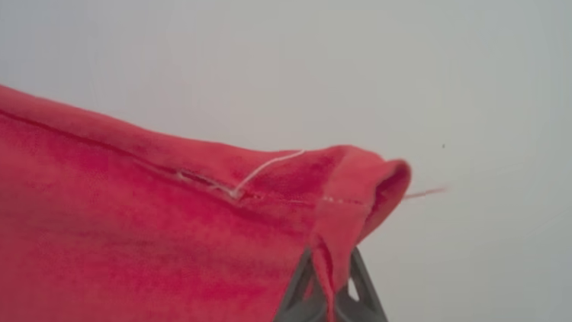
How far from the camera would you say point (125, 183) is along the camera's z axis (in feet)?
0.688

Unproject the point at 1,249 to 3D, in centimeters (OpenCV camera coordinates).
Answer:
(-15.3, 4.8, 21.3)

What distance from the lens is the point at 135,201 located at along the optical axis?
0.679 feet

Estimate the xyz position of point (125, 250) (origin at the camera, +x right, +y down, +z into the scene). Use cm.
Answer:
(-8.5, 4.8, 20.6)

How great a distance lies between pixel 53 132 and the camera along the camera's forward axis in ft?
0.706

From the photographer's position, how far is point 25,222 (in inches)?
8.35

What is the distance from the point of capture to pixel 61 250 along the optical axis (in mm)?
210

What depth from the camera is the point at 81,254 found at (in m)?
0.209

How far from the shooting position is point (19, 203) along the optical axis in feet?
0.696

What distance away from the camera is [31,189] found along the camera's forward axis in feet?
0.694

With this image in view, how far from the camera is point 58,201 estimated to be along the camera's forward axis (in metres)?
0.210
